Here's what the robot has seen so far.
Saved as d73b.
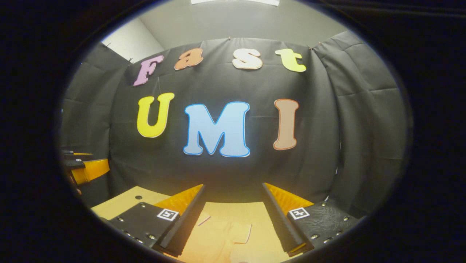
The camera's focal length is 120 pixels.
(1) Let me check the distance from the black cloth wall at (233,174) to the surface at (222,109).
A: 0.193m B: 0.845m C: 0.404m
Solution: C
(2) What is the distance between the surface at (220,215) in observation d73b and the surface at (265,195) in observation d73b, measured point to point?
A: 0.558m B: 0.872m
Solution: A
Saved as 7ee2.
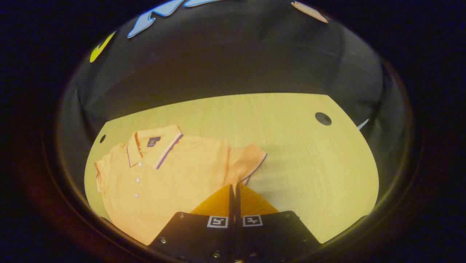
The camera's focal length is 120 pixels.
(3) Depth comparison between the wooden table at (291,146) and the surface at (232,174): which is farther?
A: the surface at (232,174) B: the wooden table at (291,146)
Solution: B
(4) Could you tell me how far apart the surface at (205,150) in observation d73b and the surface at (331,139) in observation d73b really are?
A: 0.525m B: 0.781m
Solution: B
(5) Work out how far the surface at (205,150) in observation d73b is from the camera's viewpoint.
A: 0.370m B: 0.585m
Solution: B
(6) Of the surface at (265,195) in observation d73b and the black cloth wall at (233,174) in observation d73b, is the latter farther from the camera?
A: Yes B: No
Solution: A
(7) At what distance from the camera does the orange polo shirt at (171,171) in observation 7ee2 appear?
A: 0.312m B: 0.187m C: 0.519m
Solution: B
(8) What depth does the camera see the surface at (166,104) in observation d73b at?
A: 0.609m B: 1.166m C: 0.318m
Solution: A
